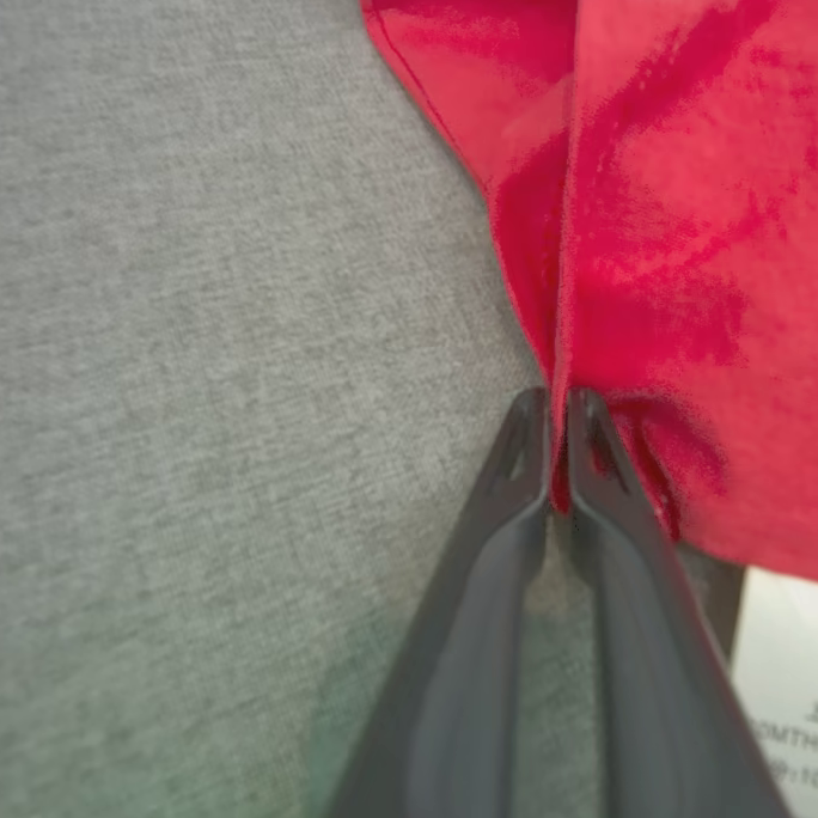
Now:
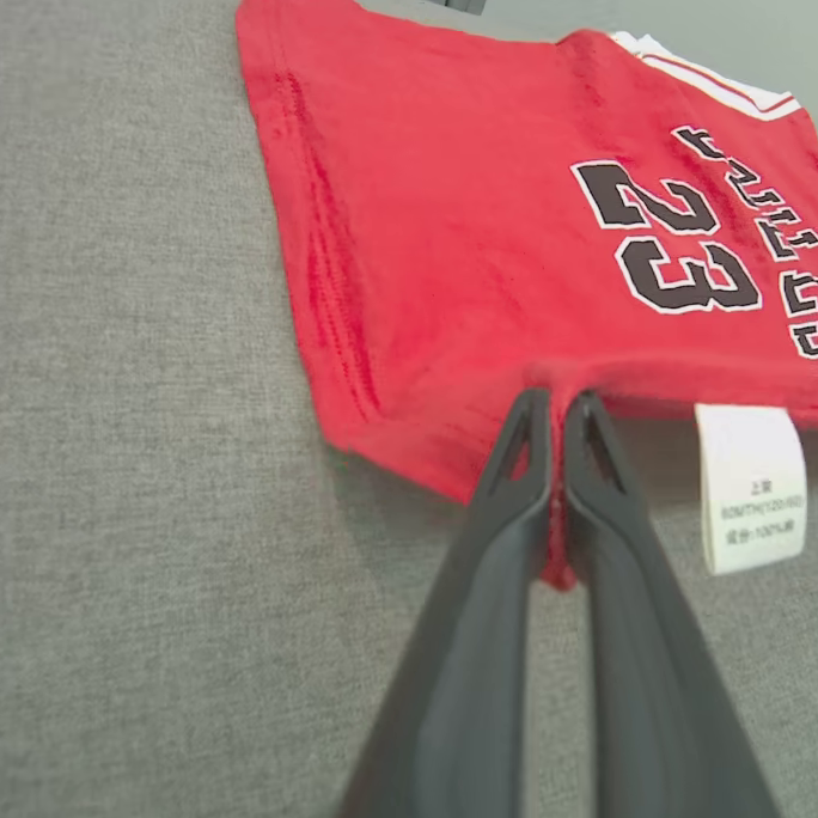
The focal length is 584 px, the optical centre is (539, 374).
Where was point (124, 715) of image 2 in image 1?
out of view
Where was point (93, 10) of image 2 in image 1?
out of view
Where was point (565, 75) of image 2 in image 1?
out of view
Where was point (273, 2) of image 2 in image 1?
out of view
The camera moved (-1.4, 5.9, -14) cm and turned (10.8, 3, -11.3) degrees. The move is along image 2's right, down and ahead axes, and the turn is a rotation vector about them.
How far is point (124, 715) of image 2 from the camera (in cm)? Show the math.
In image 1: out of view, so can't triangulate
Depth by eye ≈ 12.5 cm
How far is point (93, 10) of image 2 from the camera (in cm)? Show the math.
In image 1: out of view, so can't triangulate
Depth by eye ≈ 23.0 cm
